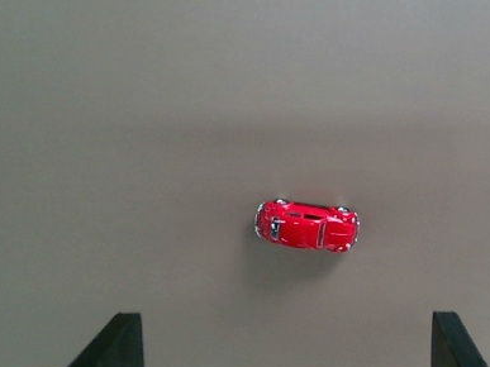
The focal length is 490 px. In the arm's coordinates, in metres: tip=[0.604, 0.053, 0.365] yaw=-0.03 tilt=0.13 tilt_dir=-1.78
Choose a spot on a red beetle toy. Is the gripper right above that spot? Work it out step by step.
Red beetle toy: pixel (307, 223)
Spot straight below the gripper: (317, 121)
Gap right in the image ~ -0.012 m
Gap up in the image ~ -0.100 m
Image right, in the arm's axes = (cos(yaw), sin(yaw)) = (cos(-0.03), sin(-0.03)) = (1.000, -0.030)
Image up, in the arm's axes = (-sin(yaw), cos(yaw)) = (0.030, 1.000)
Move = gap right * image right + gap up * image up = -0.012 * (1.000, -0.030) + (-0.100) * (0.030, 1.000) = (-0.015, -0.100) m
Target = tip + move = (0.604, 0.053) + (-0.015, -0.100) = (0.589, -0.047) m
Length of the move = sqrt((-0.015)**2 + (-0.100)**2) = 0.101 m
Lined up (within 0.02 m)? 0.101 >= 0.02, so no
